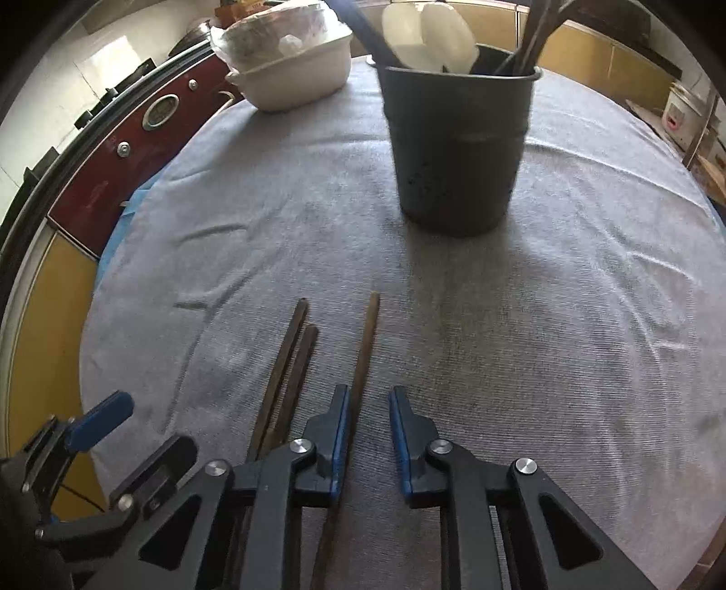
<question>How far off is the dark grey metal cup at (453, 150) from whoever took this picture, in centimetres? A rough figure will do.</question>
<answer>approx. 10 centimetres</answer>
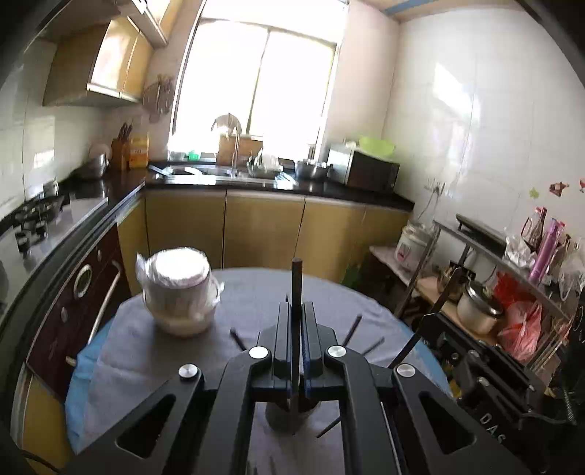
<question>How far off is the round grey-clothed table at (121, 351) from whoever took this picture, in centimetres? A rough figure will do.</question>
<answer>approx. 34 centimetres</answer>
